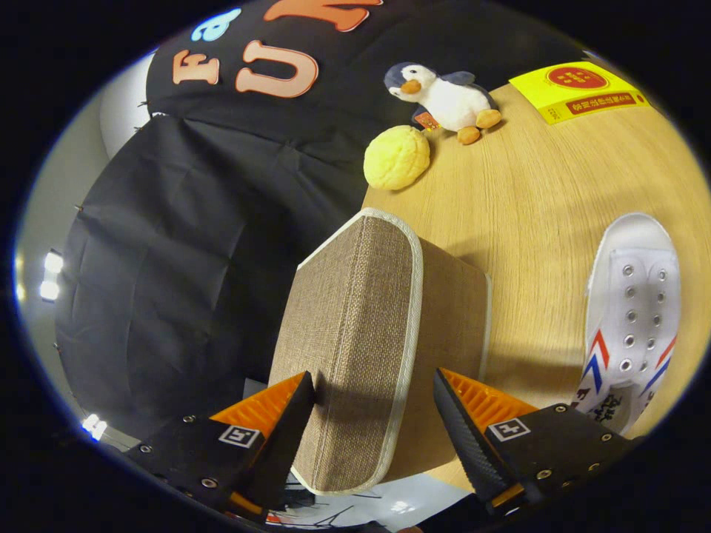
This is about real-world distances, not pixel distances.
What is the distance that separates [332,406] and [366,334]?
0.195ft

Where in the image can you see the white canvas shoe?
[629, 312]

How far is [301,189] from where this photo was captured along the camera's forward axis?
3.378 feet

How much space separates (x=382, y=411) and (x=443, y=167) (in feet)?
1.553

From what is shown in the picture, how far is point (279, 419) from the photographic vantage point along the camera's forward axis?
0.087 meters

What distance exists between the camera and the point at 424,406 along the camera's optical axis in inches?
6.37

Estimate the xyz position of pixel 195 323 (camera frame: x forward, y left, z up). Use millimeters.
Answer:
(820, 661, -260)

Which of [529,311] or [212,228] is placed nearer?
[529,311]

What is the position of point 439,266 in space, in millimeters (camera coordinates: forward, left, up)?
(210, -75, 1)

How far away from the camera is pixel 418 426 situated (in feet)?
0.498

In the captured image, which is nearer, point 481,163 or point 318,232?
point 481,163

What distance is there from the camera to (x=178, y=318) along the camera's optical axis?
30.75 inches

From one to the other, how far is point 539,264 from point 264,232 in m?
1.004

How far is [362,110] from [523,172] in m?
0.702

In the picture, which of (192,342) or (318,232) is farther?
(318,232)

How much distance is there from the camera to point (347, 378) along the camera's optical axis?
0.137m

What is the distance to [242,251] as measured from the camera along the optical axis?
3.122 ft

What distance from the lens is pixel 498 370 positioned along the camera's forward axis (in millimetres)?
199
